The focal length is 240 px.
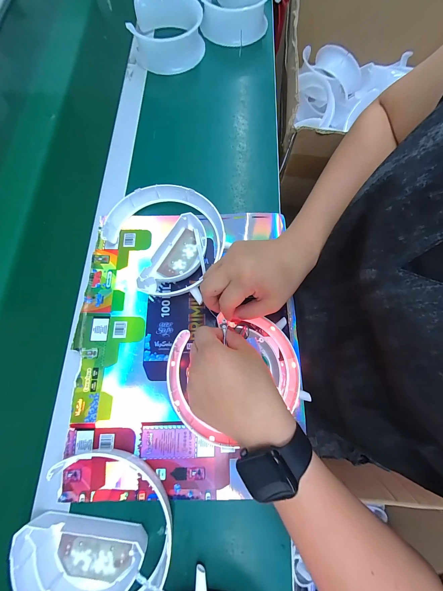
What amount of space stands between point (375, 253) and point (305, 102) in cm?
70.3

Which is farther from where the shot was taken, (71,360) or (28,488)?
(28,488)

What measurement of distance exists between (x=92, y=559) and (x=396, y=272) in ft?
1.312

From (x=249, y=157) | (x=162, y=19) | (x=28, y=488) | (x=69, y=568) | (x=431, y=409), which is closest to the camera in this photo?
(x=431, y=409)

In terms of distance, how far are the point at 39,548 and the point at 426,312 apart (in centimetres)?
41.3

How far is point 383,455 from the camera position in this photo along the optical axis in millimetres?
272

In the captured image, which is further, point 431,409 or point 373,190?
point 373,190

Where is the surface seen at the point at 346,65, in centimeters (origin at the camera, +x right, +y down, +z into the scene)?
(30.6, -56.4, 57.8)

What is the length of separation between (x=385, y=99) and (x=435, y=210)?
22.2 cm

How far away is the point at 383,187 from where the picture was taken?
179mm

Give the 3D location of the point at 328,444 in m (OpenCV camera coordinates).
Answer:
(0.189, 0.265, 0.419)

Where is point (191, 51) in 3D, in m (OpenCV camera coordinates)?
(-0.057, -0.456, 0.440)

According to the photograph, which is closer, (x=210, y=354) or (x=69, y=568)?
(x=210, y=354)

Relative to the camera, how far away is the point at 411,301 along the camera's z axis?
16.0 cm

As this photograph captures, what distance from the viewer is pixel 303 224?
0.275m

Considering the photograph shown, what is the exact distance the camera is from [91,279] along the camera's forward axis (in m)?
0.336

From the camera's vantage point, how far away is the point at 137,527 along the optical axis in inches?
10.07

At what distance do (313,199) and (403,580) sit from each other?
1.138ft

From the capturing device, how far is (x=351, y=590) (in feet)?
0.550

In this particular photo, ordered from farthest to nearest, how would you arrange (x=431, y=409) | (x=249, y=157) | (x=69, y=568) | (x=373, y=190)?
(x=249, y=157), (x=69, y=568), (x=373, y=190), (x=431, y=409)

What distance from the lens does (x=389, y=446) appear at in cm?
25.3

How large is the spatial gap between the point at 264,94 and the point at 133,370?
1.804 feet

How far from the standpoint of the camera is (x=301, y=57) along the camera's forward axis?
1.995ft
